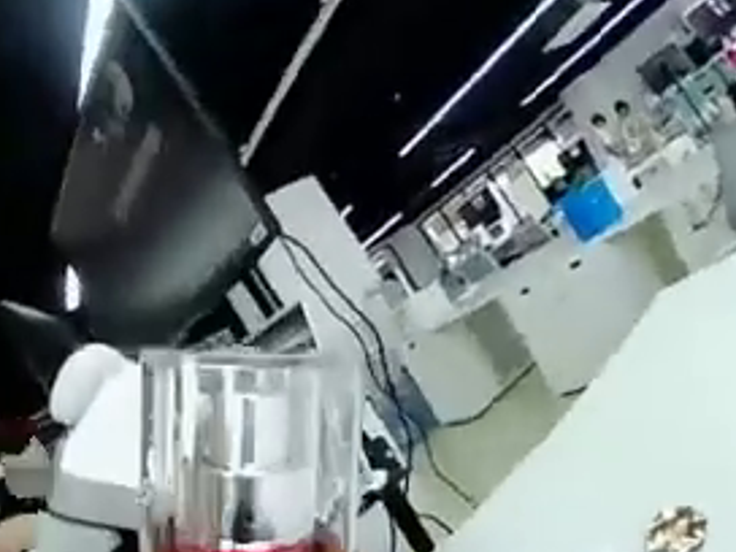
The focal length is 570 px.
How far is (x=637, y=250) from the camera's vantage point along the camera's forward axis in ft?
8.868

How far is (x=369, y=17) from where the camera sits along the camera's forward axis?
3.615m

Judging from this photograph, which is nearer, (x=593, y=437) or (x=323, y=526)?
(x=323, y=526)

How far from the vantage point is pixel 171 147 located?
23.62 inches

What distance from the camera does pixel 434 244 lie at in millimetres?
6009

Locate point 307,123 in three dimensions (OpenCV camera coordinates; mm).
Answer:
(-466, -1262, 4562)

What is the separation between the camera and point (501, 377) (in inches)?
157.46

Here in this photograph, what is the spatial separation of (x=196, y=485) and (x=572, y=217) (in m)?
3.040

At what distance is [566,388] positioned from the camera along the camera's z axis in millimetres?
3171

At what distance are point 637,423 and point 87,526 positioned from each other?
69.1 centimetres

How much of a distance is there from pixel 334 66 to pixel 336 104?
566 millimetres

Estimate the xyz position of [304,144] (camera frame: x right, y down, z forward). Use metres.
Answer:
(-0.528, -1.155, 4.893)

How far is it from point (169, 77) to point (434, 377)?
3.608 meters

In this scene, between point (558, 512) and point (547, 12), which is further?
point (547, 12)

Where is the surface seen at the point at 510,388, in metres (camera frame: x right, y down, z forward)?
(1.055, 0.788, 4.021)

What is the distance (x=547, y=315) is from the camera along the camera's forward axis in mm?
3066

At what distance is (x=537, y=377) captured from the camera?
391.2 centimetres

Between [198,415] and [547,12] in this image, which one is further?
[547,12]

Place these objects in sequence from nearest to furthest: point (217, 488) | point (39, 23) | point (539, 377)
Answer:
1. point (217, 488)
2. point (39, 23)
3. point (539, 377)

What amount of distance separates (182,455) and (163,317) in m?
0.736

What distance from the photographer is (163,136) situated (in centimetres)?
60.5

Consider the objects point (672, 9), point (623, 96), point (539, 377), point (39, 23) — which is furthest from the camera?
point (623, 96)
